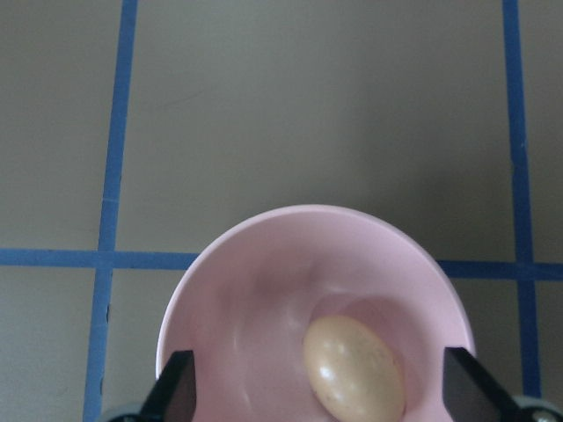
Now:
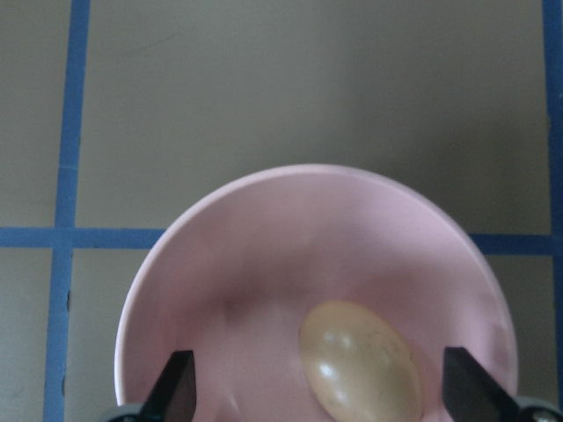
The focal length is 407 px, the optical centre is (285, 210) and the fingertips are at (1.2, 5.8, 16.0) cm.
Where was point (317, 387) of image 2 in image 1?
[317, 386]
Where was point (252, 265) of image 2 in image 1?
[265, 283]
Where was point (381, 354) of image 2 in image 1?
[369, 359]
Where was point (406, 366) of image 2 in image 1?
[390, 369]
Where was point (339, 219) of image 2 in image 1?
[337, 247]
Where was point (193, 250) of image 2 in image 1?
[219, 271]
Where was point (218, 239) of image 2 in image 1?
[238, 262]
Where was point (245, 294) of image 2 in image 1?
[259, 307]
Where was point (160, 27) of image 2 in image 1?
[189, 85]
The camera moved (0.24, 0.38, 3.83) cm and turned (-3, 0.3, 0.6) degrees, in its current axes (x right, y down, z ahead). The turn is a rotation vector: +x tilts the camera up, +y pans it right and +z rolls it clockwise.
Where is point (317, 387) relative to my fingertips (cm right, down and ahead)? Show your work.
Match in image 1: (317, 386)
Lens distortion: small
Without the rotation = (317, 386) rotated by (3, -0.3, -0.6) degrees = (316, 361)
Disparity in y = 361 - 387 = -26 px
Pixels from centre = 361 - 210 = 151 px
Depth = (focal length * move down - pixels from centre * move ahead) / disparity = (407 * 0.38 - 151 * 3.83) / (-26) = (154.66 - 578.33) / (-26) = -423.67 / (-26) = 16.3 cm
Right of the camera = (x - centre x) * depth / focal length = (317 - 285) * 16.3 / 407 = 1.3 cm
Down from the camera = (y - centre y) * depth / focal length = (387 - 210) * 16.3 / 407 = 7.1 cm
Offset = (right, down, depth) - fingertips = (1.3, 7.1, 16.3) - (1.2, 5.8, 16.0) = (0.1, 1.3, 0.3) cm
Between the fingers? maybe
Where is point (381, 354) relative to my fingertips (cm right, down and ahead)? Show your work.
Match in image 1: (369, 359)
Lens distortion: small
Without the rotation = (369, 359) rotated by (3, -0.3, -0.6) degrees = (367, 334)
Disparity in y = 334 - 354 = -20 px
Pixels from centre = 334 - 210 = 124 px
Depth = (focal length * move down - pixels from centre * move ahead) / disparity = (407 * 0.38 - 124 * 3.83) / (-20) = (154.66 - 474.92) / (-20) = -320.26 / (-20) = 16.0 cm
Right of the camera = (x - centre x) * depth / focal length = (381 - 285) * 16.0 / 407 = 3.8 cm
Down from the camera = (y - centre y) * depth / focal length = (354 - 210) * 16.0 / 407 = 5.7 cm
Offset = (right, down, depth) - fingertips = (3.8, 5.7, 16.0) - (1.2, 5.8, 16.0) = (2.6, -0.1, 0.0) cm
Between the fingers? maybe
